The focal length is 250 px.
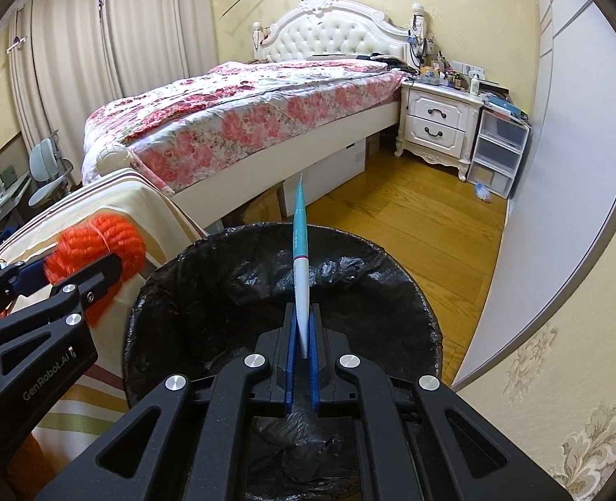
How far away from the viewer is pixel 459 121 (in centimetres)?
119.4

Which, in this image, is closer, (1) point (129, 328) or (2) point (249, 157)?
(1) point (129, 328)

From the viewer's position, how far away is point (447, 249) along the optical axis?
1.006 m

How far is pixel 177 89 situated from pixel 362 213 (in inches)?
69.74

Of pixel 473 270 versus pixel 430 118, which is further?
pixel 430 118

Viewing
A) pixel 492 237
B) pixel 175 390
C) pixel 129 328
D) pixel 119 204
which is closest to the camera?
pixel 175 390

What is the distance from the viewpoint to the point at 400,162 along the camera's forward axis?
1.599 m

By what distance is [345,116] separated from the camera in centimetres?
108.5

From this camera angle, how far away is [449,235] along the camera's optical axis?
3.490 feet

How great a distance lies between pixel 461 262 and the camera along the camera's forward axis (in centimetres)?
94.6

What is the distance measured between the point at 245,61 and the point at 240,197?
274.6 cm

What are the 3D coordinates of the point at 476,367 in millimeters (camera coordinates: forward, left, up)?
(473, -415, -287)

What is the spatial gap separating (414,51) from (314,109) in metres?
1.239

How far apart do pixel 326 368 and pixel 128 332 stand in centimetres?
19.9

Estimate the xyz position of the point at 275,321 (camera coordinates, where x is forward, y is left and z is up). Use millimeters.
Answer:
(293, 39, -85)

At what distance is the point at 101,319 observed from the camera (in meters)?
0.146

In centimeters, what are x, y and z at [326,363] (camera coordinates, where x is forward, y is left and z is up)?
(8.0, -0.6, -3.8)

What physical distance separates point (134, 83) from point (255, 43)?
143.7 centimetres

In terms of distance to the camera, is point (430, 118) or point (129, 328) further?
point (430, 118)

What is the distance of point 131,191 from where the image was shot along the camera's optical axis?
0.859 ft

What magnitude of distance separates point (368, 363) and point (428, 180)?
160.6cm

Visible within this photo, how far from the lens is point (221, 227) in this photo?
2.929 feet

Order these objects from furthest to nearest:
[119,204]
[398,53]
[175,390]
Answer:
[398,53] > [119,204] > [175,390]
